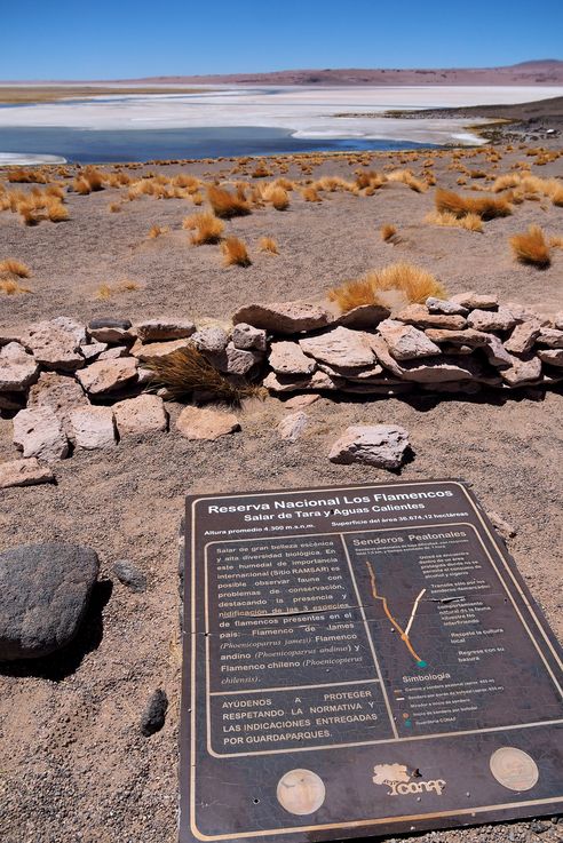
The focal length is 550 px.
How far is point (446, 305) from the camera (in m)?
4.80
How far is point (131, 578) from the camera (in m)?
3.07
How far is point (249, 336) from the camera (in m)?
4.71
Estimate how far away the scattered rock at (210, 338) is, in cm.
470.7
